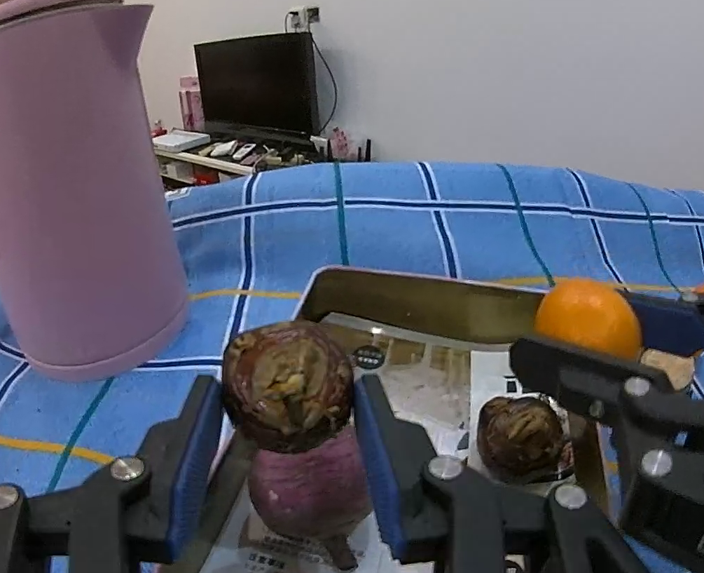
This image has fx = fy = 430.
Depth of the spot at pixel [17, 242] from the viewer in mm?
179 millimeters
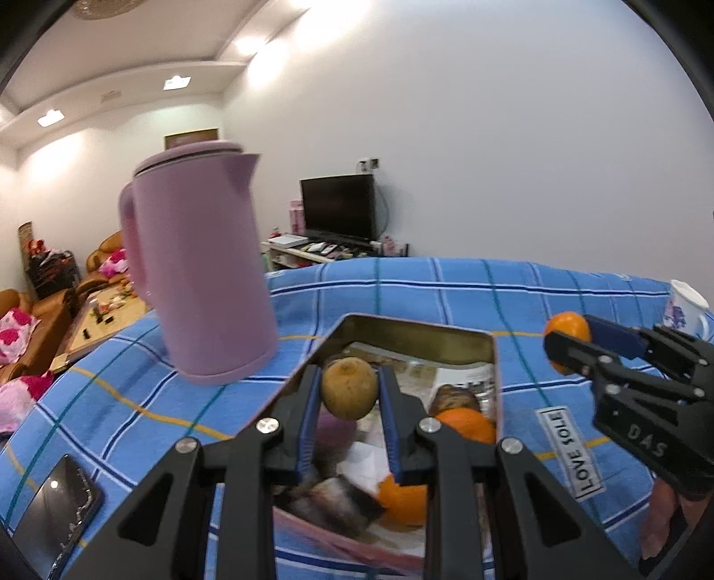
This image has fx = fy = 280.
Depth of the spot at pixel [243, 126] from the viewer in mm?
2773 millimeters
